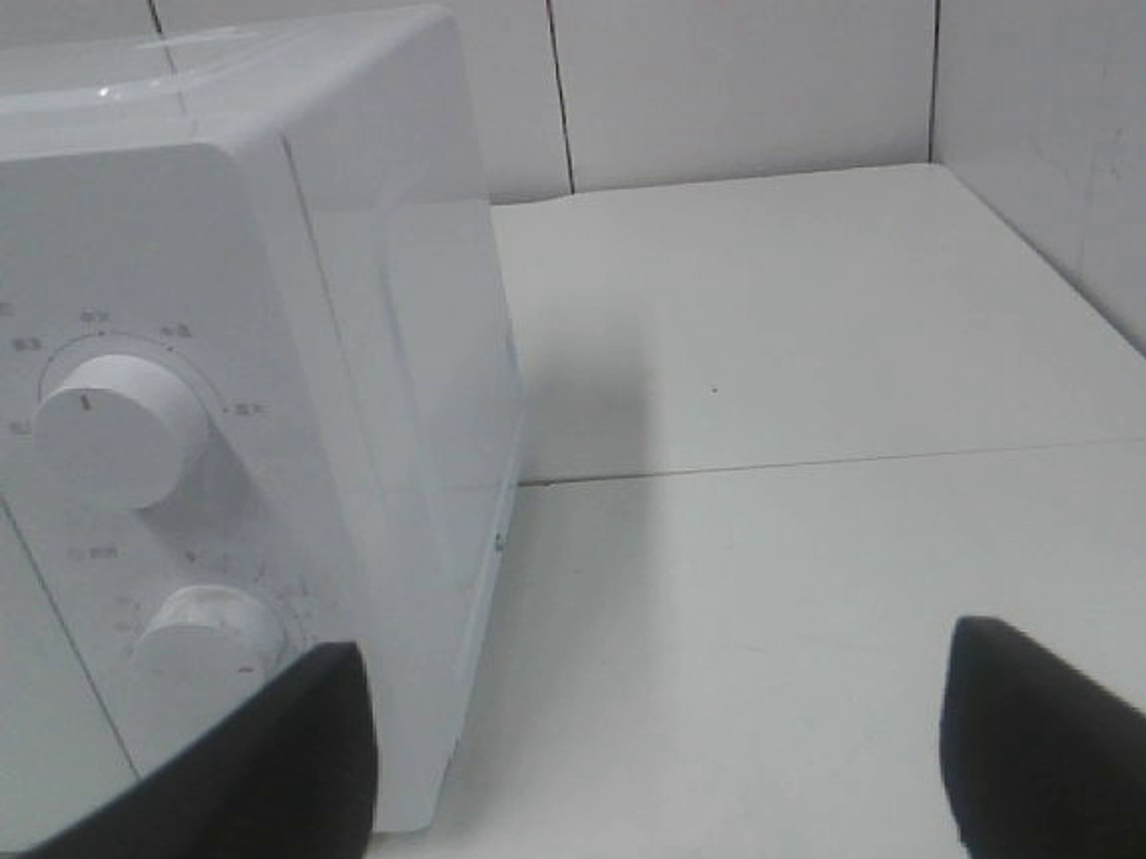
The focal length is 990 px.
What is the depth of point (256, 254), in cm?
23.9
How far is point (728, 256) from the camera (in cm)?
78.8
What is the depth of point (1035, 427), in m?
0.523
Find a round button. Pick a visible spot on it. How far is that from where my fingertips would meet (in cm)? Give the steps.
Where the fingertips would meet: pixel (639, 700), depth ≈ 12.0 cm
Round button: pixel (122, 429), depth ≈ 24.8 cm
Forward = object depth - fingertip depth = 24.8 - 12.0 = 12.8 cm
Right of the fingertips ≈ -12.8 cm
Down from the fingertips ≈ -3.4 cm
Straight-line distance = sqrt(forward^2 + right^2 + down^2) = sqrt(12.8^2 + (-12.8)^2 + (-3.4)^2) = 18.4 cm
